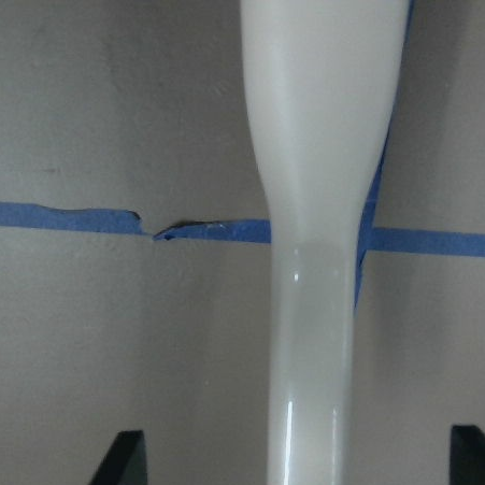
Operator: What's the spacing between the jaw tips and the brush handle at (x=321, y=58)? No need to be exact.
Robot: 11 cm
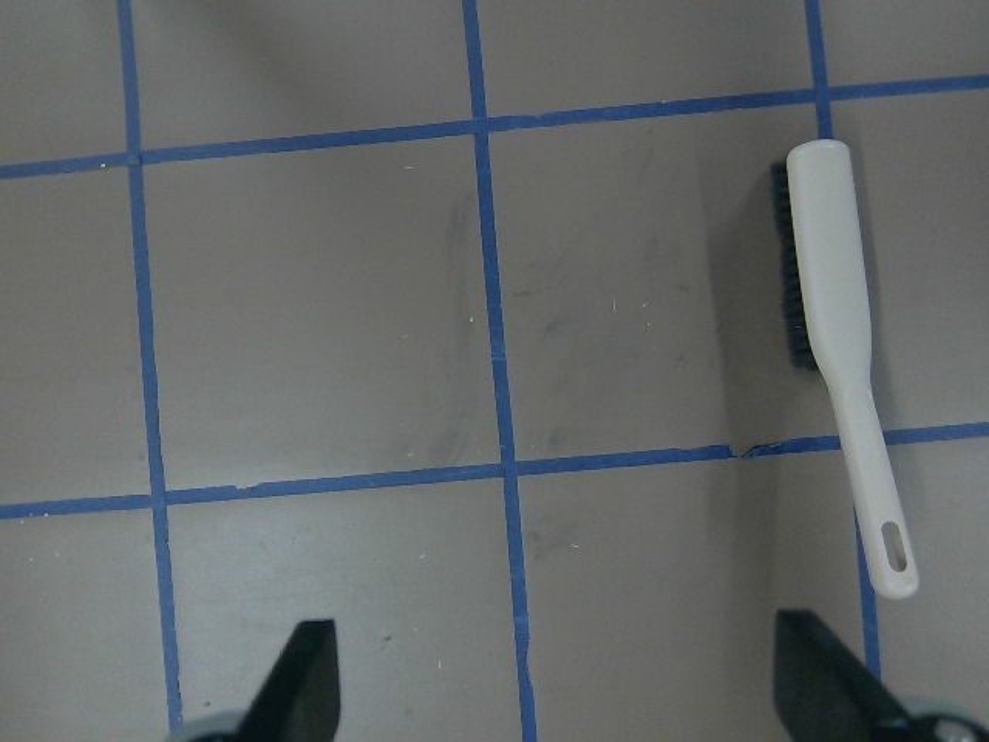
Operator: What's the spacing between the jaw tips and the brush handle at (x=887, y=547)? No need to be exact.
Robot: 34 cm
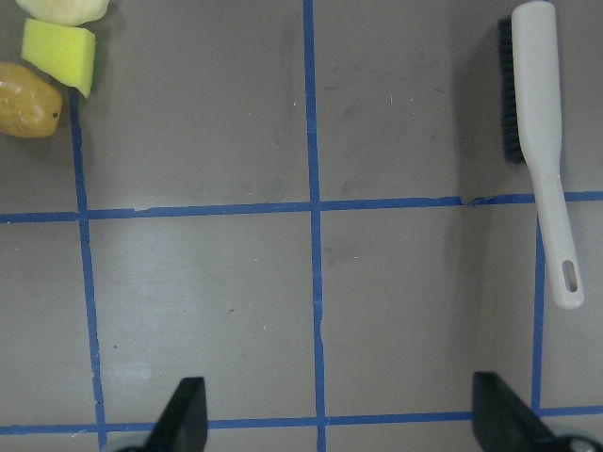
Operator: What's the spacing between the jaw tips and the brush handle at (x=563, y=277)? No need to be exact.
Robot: 30 cm
